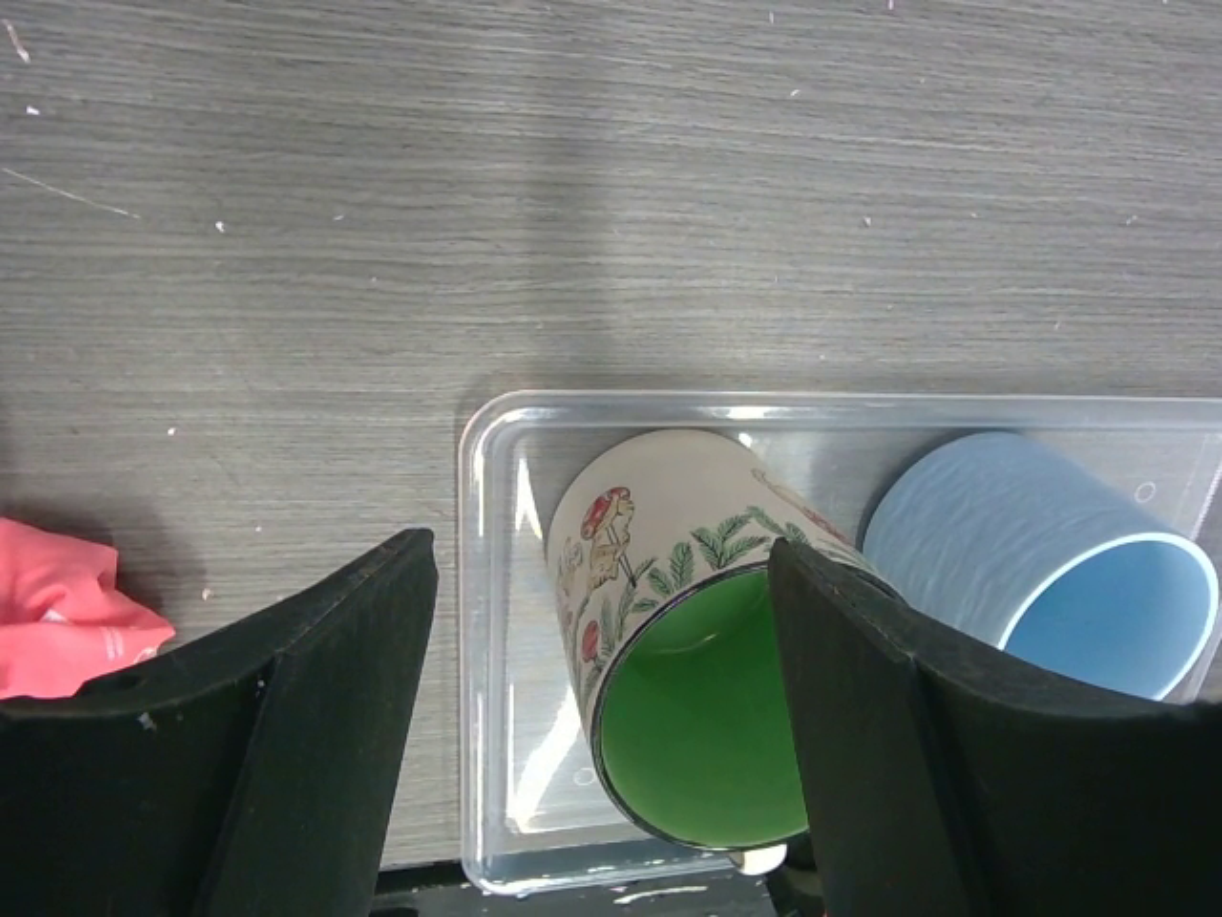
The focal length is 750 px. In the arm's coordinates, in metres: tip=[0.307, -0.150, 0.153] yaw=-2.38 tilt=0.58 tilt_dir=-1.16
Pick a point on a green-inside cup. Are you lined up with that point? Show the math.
Green-inside cup: pixel (695, 707)
Where the gripper would land: (524, 386)
Offset right in the image ~ 0.056 m
Offset up in the image ~ -0.114 m
Image right, in the arm's axes = (cos(yaw), sin(yaw)) = (cos(-2.38), sin(-2.38)) = (-0.724, -0.690)
Image up, in the arm's axes = (-sin(yaw), cos(yaw)) = (0.690, -0.724)
Move = offset right * image right + offset up * image up = 0.056 * (-0.724, -0.690) + (-0.114) * (0.690, -0.724) = (-0.119, 0.044) m
New position = tip + move = (0.307, -0.150) + (-0.119, 0.044) = (0.188, -0.106) m
Length of the move = sqrt((-0.119)**2 + 0.044**2) = 0.127 m
Lined up (within 0.02 m)? 0.127 >= 0.02, so no
